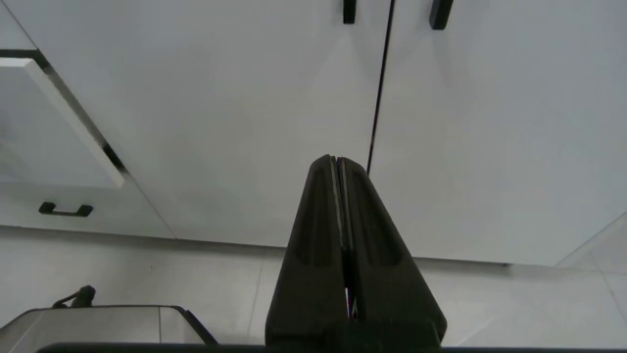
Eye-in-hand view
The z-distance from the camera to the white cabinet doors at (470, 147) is 17.7 in.
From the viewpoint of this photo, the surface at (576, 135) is 16.6 in away.
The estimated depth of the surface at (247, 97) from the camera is 15.7 in.
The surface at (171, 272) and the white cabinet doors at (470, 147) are 26.4 in apart.
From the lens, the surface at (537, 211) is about 22.1 in away.
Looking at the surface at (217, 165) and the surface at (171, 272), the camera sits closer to the surface at (217, 165).
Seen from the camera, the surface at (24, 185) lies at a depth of 22.9 in.
